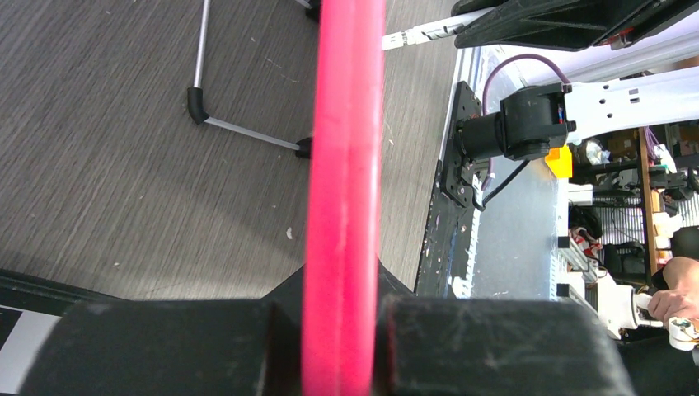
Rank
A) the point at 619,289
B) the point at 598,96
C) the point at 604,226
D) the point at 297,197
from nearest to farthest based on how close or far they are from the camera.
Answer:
the point at 297,197 < the point at 598,96 < the point at 619,289 < the point at 604,226

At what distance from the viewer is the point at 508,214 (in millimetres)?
652

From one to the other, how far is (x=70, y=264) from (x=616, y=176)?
3.943 metres

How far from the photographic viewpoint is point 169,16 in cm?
25.7

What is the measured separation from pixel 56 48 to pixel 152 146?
0.242 feet

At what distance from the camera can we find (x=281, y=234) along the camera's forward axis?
1.003 ft

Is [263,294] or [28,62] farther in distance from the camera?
[263,294]

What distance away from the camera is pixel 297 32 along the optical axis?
34.2cm

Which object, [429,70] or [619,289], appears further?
[619,289]

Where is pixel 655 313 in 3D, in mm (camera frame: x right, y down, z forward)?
(766, 281, 880)

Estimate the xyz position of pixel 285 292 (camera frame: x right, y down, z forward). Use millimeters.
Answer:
(-15, 22, 87)

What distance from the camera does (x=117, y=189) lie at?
0.223 metres

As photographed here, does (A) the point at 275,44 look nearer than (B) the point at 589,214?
Yes

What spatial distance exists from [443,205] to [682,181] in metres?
3.019

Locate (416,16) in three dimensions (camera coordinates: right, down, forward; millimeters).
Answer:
(96, -263, 505)

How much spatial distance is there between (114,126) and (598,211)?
430.1 centimetres

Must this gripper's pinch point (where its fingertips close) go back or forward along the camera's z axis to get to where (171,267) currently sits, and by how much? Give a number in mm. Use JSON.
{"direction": "forward", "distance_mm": 90}

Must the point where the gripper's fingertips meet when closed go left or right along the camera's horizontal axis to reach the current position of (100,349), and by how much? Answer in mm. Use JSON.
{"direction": "left", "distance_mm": 19}

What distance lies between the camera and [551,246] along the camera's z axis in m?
0.812

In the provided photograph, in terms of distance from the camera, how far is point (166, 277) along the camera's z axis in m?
0.237

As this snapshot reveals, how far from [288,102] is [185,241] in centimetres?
15.2

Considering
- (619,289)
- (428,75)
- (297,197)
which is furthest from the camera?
(619,289)

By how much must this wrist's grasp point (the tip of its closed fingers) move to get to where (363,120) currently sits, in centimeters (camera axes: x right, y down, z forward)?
(0.4, -2.9, -10.1)

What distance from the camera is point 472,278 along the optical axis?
0.530 metres

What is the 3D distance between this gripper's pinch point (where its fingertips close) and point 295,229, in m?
0.173

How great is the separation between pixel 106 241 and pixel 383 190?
0.895 ft

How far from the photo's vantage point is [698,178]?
2.515 m
